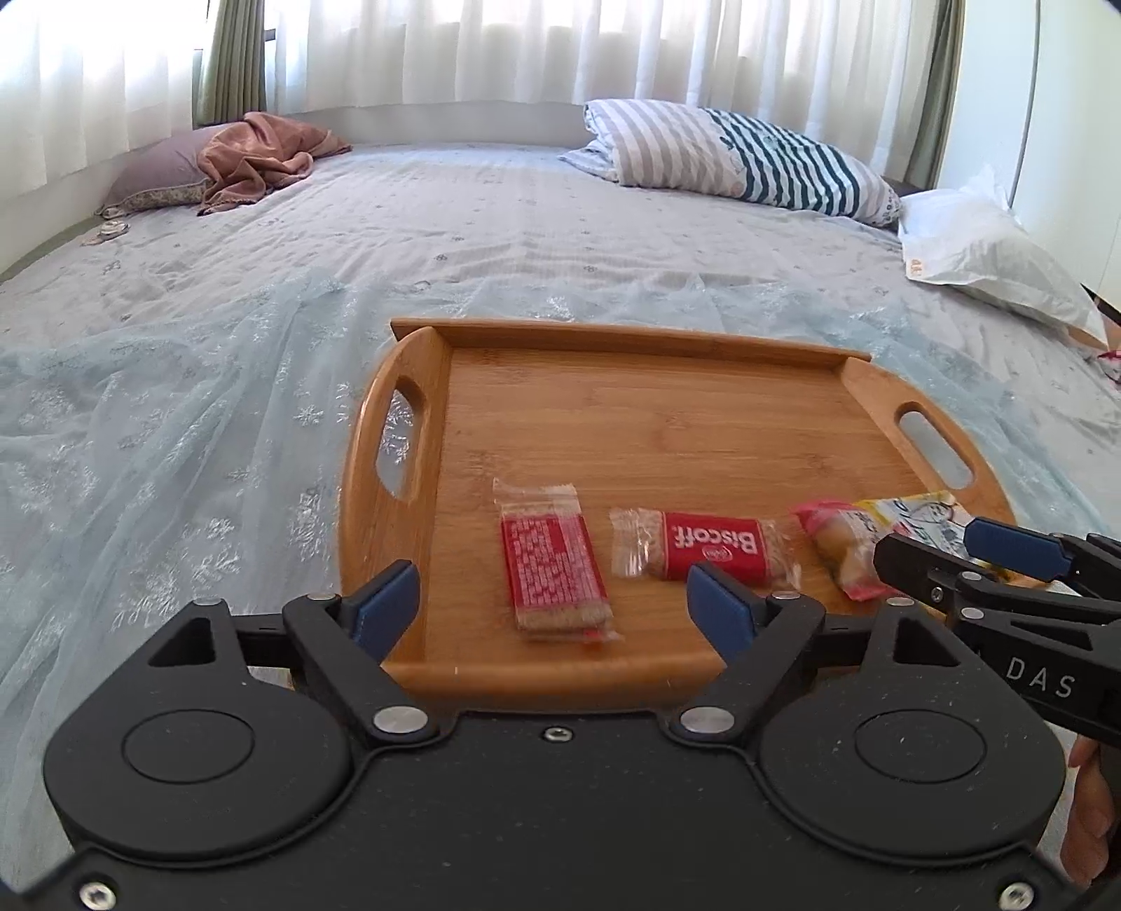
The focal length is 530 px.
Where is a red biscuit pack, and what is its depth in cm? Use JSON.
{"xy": [554, 561], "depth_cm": 20.2}
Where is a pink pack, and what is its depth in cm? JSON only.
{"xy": [841, 554], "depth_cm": 20.5}
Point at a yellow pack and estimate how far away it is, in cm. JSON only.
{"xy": [911, 516], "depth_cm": 23.2}
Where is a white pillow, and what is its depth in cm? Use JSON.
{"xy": [981, 246], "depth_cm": 71.3}
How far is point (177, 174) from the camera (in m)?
0.745
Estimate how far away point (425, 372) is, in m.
0.289
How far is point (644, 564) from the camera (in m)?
0.211
